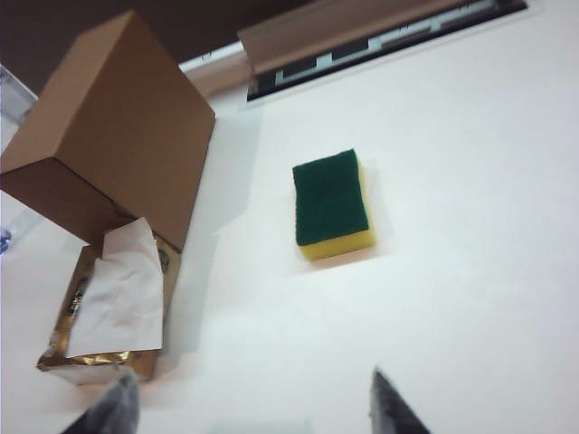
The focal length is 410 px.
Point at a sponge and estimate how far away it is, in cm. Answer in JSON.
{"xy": [332, 221], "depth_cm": 38.1}
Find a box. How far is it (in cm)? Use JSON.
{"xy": [107, 153], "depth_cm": 39.8}
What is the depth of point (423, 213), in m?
0.381
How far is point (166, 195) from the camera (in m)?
0.464
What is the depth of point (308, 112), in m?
0.534
